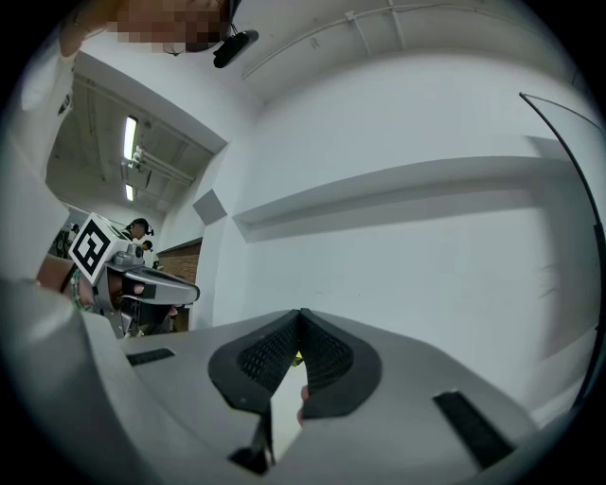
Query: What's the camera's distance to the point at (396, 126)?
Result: 46 centimeters.
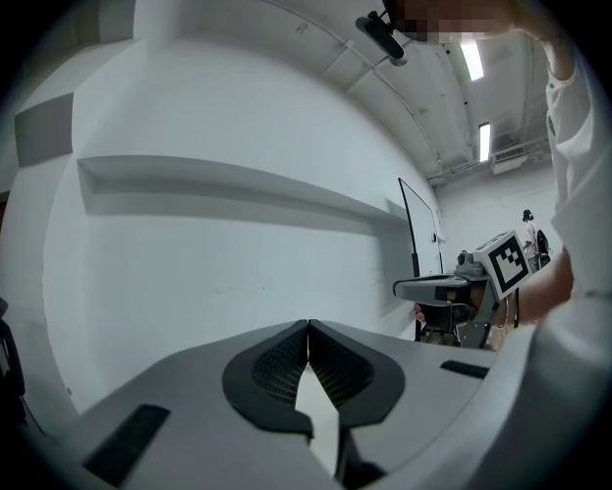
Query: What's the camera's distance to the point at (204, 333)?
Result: 44 centimeters.
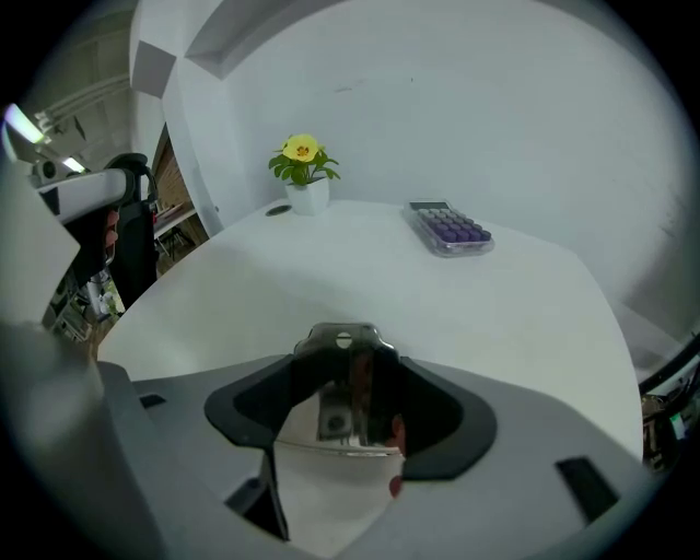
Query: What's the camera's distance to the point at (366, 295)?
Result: 16 centimeters.
